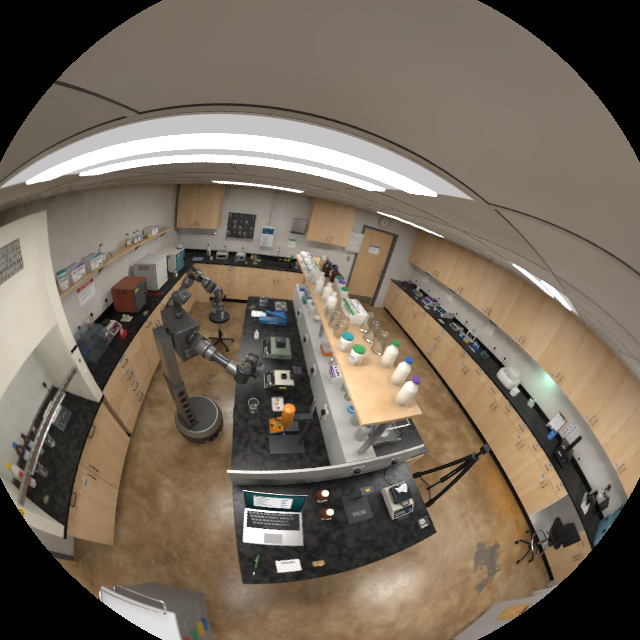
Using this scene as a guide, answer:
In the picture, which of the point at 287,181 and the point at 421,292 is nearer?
the point at 287,181

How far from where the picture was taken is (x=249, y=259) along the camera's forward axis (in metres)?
4.288

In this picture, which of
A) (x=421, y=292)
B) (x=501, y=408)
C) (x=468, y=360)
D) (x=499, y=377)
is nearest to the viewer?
(x=501, y=408)

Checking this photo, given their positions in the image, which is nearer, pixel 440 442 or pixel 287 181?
pixel 287 181

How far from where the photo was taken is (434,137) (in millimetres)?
149

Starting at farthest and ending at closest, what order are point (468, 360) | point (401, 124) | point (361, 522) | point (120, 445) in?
point (468, 360) > point (120, 445) > point (361, 522) > point (401, 124)

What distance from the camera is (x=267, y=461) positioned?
3.763ft

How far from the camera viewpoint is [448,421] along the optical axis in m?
2.800

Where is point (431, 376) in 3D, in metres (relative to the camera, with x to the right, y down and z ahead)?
(2.197, 1.113, 3.748)

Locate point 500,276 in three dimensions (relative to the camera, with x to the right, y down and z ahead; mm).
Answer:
(3050, -735, 2681)

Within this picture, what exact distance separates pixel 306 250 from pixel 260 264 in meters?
1.129

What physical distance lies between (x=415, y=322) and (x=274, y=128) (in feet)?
15.755

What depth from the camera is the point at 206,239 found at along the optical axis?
4003 millimetres

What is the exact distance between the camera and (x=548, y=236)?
213 mm

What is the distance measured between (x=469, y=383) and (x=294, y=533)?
3432 mm

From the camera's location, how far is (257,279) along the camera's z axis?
4.154 meters

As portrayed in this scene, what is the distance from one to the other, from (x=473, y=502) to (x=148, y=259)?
5.595 meters

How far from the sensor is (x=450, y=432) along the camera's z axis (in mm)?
2606

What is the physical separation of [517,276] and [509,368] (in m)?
1.470

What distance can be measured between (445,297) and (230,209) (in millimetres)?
5095

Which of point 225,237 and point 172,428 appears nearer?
point 172,428

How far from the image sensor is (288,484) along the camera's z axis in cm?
104.3

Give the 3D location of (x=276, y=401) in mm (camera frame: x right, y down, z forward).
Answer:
(-340, 638, 1578)
